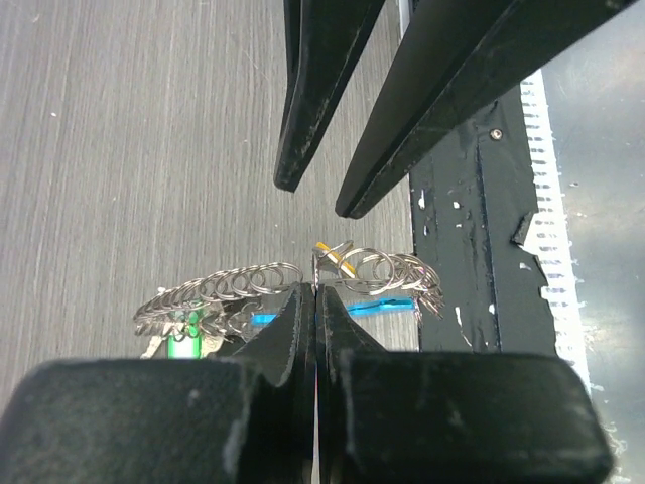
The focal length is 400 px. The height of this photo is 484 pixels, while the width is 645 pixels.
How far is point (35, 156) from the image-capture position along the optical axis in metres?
0.31

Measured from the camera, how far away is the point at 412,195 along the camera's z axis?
32.1cm

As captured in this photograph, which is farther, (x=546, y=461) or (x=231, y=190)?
(x=231, y=190)

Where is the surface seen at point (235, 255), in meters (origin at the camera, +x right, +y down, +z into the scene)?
(-0.066, 0.009, 0.299)

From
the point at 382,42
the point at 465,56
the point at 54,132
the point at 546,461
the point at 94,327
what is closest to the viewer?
the point at 546,461

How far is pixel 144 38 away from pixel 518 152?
33.6 cm

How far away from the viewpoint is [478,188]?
32.7 cm

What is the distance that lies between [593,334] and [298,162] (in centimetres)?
31.0

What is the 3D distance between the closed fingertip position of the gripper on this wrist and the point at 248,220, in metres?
0.17

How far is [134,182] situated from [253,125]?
104mm

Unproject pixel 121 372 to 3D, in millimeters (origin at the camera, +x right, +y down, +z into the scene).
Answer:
(-17, 11, 34)

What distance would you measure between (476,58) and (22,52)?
39.8 cm

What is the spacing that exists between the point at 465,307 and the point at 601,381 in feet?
0.38

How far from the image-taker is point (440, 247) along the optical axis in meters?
0.31

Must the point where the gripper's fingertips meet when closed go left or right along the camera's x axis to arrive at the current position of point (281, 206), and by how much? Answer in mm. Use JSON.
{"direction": "left", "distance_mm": 29}

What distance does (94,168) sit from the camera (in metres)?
0.31

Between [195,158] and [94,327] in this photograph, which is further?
[195,158]

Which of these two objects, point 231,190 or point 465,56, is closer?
point 465,56

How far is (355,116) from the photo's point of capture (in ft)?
1.10

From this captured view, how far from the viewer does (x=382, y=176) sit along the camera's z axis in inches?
3.99

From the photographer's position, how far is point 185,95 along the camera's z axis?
0.33 meters

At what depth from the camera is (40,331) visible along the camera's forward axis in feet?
0.91

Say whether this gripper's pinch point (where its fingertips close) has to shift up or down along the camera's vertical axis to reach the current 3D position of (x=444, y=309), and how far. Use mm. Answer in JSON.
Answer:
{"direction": "down", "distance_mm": 31}

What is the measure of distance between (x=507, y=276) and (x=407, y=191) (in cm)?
10.3

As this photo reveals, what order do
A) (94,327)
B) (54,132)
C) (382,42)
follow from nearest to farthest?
(94,327) < (54,132) < (382,42)

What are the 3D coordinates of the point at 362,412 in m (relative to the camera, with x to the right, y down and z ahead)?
(0.003, 0.014, 0.033)

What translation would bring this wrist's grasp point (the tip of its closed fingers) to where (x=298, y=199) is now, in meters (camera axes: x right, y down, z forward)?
(-0.016, -0.054, 0.164)
